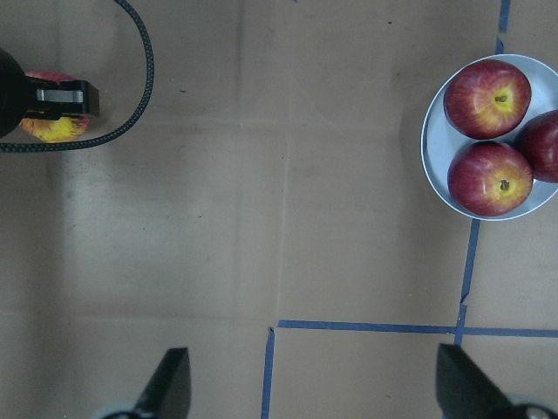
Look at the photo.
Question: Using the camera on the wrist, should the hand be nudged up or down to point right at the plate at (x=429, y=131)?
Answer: Up.

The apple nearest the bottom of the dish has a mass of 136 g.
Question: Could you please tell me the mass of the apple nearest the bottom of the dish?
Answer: 136 g

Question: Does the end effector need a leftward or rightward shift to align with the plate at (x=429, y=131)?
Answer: Right.

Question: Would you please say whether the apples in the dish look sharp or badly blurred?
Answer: Fairly sharp

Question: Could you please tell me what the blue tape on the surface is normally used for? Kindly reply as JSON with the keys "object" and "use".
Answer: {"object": "blue tape", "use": "marking lines or masking areas"}

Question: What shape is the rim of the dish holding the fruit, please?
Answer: Round

